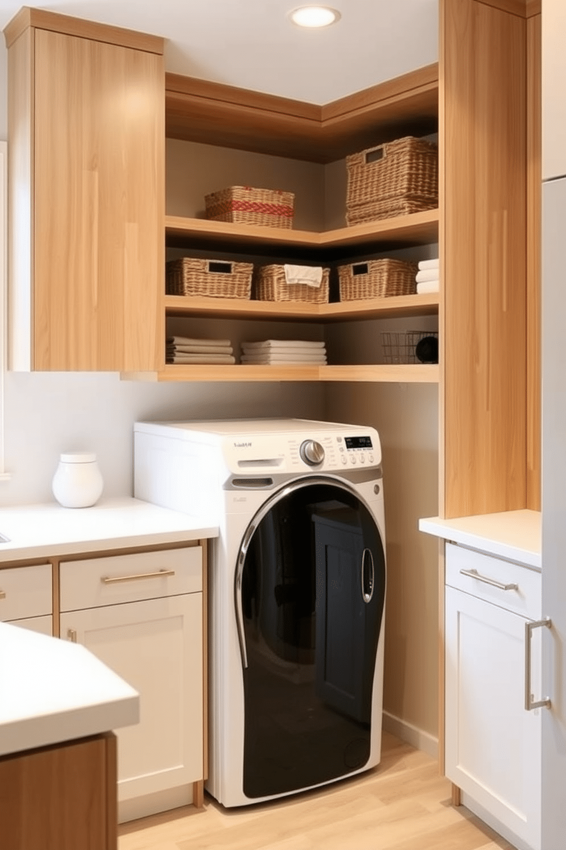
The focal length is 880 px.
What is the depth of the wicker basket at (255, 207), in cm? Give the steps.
Edge pixels: (204, 200), (294, 210)
Physical size ≈ 33.0 cm
Size in pixels = sqrt((294 - 204)^2 + (210 - 200)^2) = 91 px
Distance from the camera = focal length * physical size / size in pixels = 880 * 33.0 / 91 = 319.1 cm
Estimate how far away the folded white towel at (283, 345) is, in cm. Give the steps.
Edge pixels: (241, 345), (325, 344)
Physical size ≈ 32.2 cm
Size in pixels = sqrt((325 - 241)^2 + (345 - 344)^2) = 84 px
Distance from the camera = focal length * physical size / size in pixels = 880 * 32.2 / 84 = 337.3 cm
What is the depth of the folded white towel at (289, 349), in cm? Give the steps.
Edge pixels: (242, 349), (326, 349)
Physical size ≈ 32.1 cm
Size in pixels = 326 - 242 = 84 px
Distance from the camera = focal length * physical size / size in pixels = 880 * 32.1 / 84 = 336.3 cm
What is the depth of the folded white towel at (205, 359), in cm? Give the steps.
Edge pixels: (166, 359), (235, 359)
Physical size ≈ 24.7 cm
Size in pixels = 235 - 166 = 69 px
Distance from the camera = focal length * physical size / size in pixels = 880 * 24.7 / 69 = 315.0 cm
